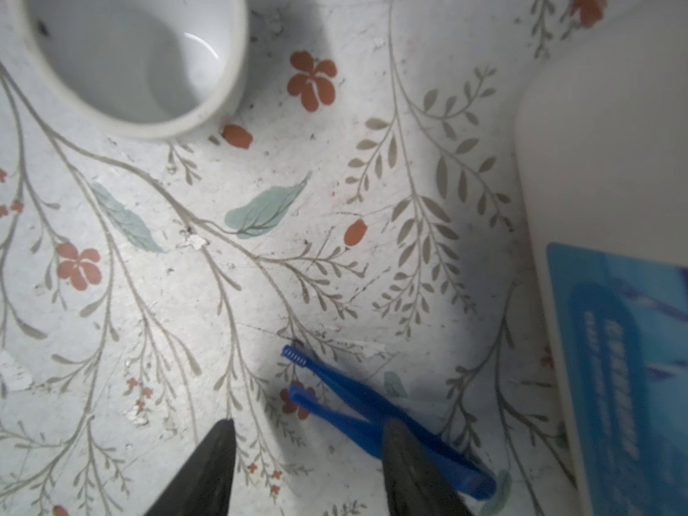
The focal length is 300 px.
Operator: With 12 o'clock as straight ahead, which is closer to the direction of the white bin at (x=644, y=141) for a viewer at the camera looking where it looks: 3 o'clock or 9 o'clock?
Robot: 3 o'clock
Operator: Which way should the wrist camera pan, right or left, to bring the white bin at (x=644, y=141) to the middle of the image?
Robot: Right
